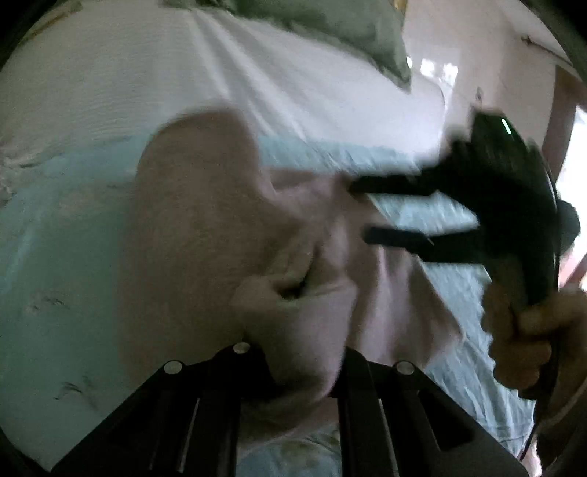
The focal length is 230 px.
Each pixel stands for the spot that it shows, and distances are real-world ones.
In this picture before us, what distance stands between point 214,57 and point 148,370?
17.90 inches

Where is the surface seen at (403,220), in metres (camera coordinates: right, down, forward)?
(0.179, -0.042, 0.322)

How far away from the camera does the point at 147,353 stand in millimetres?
121

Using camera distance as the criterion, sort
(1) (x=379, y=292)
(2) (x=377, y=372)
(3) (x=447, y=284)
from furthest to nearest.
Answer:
1. (3) (x=447, y=284)
2. (1) (x=379, y=292)
3. (2) (x=377, y=372)

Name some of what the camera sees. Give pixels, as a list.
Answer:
- small fuzzy pale pink garment (206, 228)
- grey-green pillow (349, 33)
- light blue floral bedsheet (55, 257)

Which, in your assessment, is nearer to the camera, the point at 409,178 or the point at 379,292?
the point at 409,178

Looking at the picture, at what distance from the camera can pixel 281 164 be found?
36.6cm

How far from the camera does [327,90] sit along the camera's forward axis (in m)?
0.414

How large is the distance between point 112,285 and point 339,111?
535mm

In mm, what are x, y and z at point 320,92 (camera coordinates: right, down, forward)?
(70, -337, 410)

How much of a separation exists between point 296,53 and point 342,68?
0.120m

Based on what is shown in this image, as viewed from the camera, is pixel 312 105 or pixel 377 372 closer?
pixel 377 372

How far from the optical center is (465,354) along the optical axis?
6.18 inches

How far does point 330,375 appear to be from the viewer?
0.230ft

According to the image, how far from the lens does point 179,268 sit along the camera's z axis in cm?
14.9

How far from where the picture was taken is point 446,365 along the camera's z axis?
150 mm

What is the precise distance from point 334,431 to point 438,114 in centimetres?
91.2

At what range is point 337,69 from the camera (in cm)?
39.0
